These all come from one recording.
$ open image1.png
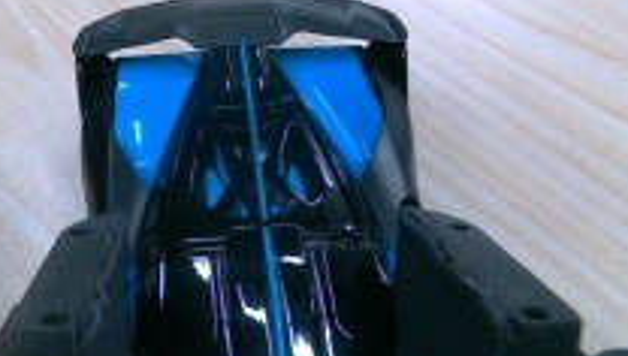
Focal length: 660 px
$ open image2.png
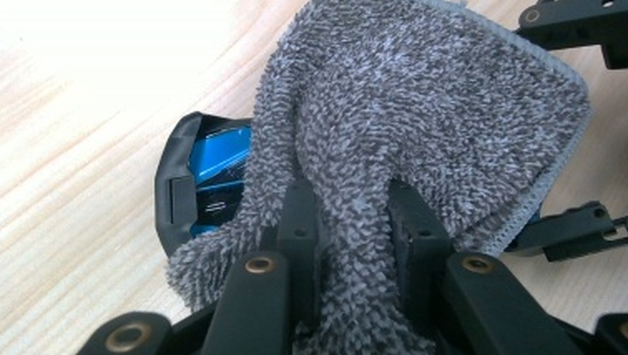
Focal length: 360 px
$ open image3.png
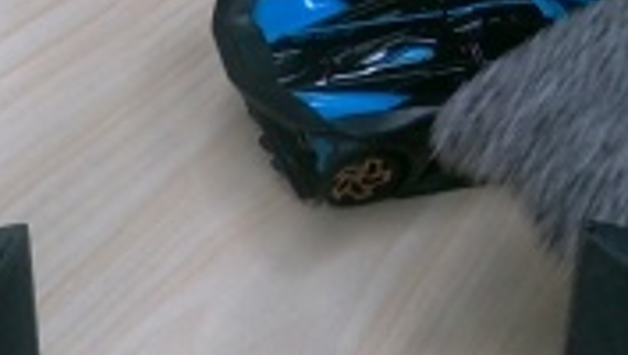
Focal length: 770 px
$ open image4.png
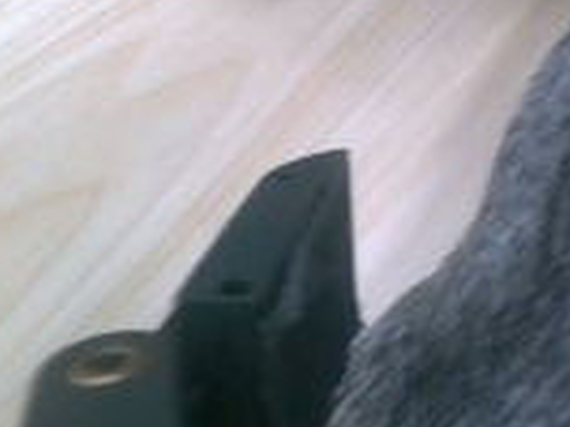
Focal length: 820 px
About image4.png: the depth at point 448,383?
11.9 cm
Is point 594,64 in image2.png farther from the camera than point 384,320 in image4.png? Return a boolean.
true
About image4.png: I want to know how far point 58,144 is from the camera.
18.1 cm
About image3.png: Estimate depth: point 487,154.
15.9 cm
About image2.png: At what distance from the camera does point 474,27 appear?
11.2 cm
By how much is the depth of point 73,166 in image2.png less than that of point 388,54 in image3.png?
3.6 cm
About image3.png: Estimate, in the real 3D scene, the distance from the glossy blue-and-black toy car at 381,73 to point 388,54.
0.6 cm
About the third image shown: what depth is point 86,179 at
20.4 cm
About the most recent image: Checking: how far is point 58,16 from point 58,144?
3.5 cm
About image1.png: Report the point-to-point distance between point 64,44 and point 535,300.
14.8 cm
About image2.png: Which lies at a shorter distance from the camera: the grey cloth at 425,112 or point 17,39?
the grey cloth at 425,112
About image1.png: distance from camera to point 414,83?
17.9 cm
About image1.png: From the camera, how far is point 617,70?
18.6 cm
